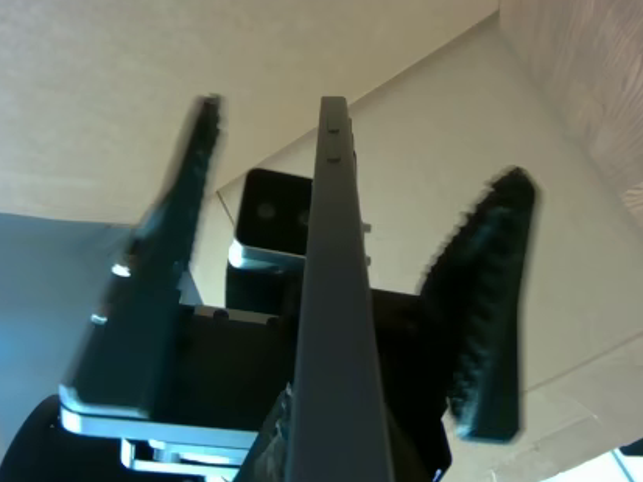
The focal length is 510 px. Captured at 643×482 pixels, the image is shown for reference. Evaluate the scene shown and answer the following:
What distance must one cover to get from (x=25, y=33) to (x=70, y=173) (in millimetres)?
285

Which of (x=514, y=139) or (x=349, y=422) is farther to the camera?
(x=514, y=139)

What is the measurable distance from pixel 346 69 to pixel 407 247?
1.137ft

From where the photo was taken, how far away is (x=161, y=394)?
0.446ft

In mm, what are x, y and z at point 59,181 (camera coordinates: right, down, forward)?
(-356, -82, 707)

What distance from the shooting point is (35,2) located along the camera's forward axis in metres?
0.42

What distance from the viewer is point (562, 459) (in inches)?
33.79

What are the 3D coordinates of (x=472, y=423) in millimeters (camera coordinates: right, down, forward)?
(43, 52, 141)

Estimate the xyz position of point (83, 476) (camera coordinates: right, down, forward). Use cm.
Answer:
(-9.0, 8.9, 19.6)

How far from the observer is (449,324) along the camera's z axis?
0.17m

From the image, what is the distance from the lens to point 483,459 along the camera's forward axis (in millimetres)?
901

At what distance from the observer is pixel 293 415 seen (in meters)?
0.07

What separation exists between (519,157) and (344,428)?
3.009 feet

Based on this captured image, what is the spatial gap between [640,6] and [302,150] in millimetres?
661

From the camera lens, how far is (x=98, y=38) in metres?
0.49

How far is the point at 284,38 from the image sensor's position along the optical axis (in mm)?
647

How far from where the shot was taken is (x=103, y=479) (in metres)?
0.20

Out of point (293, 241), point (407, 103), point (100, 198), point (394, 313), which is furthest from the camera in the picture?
point (407, 103)

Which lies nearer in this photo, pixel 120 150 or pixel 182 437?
pixel 182 437

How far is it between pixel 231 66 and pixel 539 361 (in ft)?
2.31

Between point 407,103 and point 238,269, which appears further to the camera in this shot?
point 407,103

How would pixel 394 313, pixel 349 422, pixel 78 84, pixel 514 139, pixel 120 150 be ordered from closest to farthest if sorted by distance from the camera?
pixel 349 422 → pixel 394 313 → pixel 78 84 → pixel 120 150 → pixel 514 139

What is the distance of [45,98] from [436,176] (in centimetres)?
64.6
